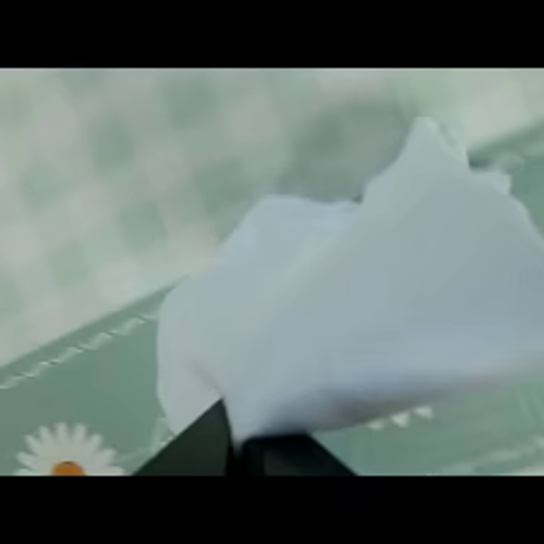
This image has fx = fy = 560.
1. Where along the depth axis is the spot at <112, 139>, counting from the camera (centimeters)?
38.2 cm
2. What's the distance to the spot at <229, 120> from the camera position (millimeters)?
361 mm
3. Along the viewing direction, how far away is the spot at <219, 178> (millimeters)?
370 mm
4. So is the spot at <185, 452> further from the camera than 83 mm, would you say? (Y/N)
Y
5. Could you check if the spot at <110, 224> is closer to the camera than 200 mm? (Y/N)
N
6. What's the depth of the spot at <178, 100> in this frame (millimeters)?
367 mm
